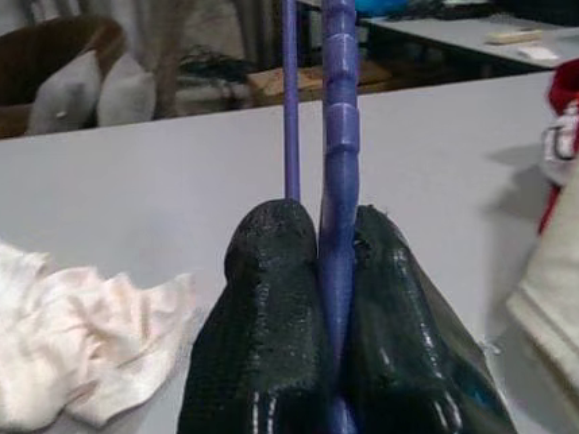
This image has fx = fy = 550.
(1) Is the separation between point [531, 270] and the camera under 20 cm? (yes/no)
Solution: no
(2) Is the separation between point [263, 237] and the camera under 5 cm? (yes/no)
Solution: no
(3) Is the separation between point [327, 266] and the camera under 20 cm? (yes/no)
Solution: yes
